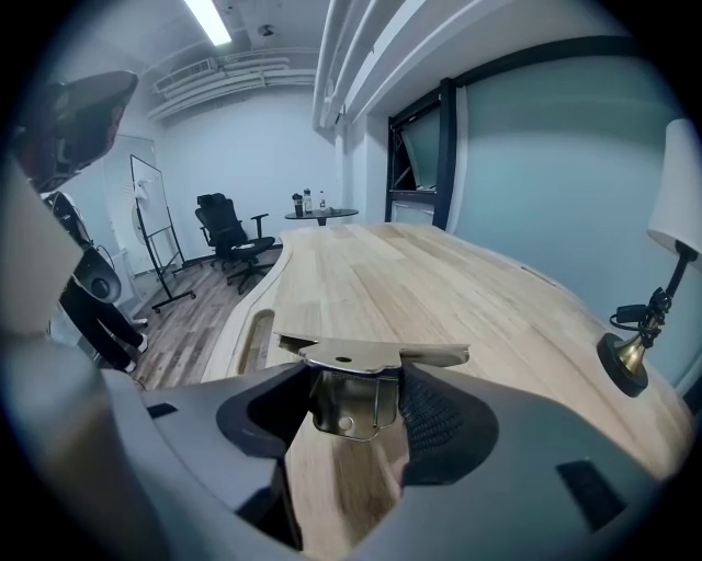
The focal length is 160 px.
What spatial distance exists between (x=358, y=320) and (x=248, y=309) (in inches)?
7.01

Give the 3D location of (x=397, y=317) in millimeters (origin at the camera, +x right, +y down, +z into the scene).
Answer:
(60, 49, 224)

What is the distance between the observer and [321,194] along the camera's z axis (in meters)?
1.880

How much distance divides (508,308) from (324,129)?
10.573 ft

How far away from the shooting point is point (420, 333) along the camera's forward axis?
195 millimetres

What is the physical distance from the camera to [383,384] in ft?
0.267

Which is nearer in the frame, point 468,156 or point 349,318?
point 349,318

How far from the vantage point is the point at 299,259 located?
422 millimetres

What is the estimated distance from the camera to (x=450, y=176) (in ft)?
3.126

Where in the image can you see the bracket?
(373, 356)

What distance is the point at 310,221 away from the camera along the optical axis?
111.41 inches

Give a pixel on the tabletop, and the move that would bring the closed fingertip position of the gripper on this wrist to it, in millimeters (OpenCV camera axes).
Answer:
(373, 274), offset (47, -68, 231)

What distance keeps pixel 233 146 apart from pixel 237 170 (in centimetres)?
42.5

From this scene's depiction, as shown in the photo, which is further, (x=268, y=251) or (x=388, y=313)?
(x=268, y=251)

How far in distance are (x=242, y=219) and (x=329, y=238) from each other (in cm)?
281.1

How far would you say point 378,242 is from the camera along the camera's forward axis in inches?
21.11

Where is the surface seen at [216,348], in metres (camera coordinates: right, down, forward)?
(-0.176, 0.086, 0.168)

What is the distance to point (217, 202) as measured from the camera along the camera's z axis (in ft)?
5.278

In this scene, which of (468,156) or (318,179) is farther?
(318,179)
